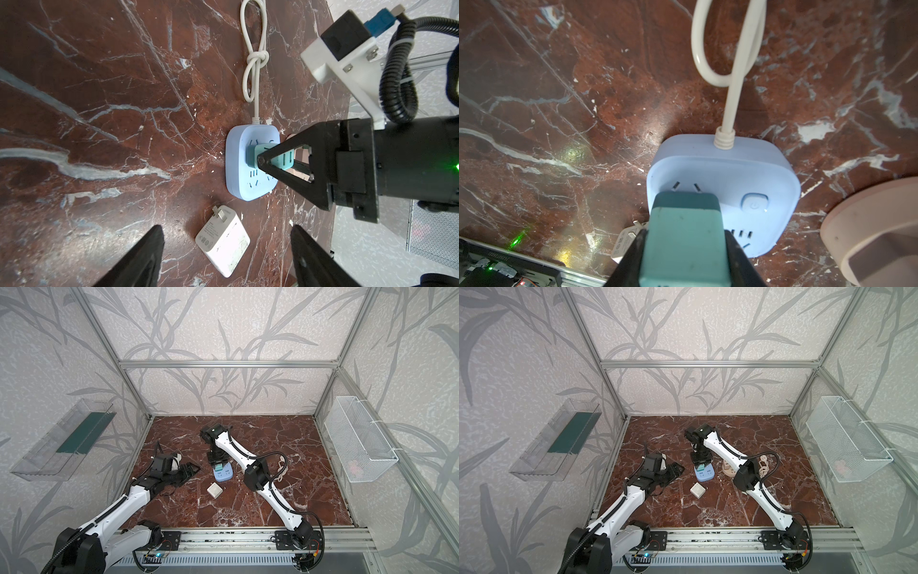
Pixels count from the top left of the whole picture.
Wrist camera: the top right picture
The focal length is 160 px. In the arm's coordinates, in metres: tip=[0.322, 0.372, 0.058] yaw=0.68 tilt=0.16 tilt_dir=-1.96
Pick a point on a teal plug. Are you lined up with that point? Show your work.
Teal plug: at (682, 238)
Spot straight below the gripper: (689, 174)
Error right in the image ≈ 0.003 m
Error up in the image ≈ 0.016 m, after correcting for the viewing angle (in raw pixels, the point is below the landing spot)
Image right, in the arm's axes = (cos(yaw), sin(yaw)) = (cos(0.68), sin(0.68)) = (0.778, 0.629)
Image up, in the arm's axes = (-sin(yaw), cos(yaw)) = (-0.629, 0.778)
Move = error right · image right + error up · image up = 0.003 · (0.778, 0.629) + 0.016 · (-0.629, 0.778) = (-0.008, 0.014) m
Target = tip + move = (0.322, 0.372) + (-0.008, 0.014) = (0.314, 0.386) m
Distance to move = √((-0.008)² + 0.014²) = 0.016 m
Lined up (within 0.02 m)? 0.016 < 0.02, so yes
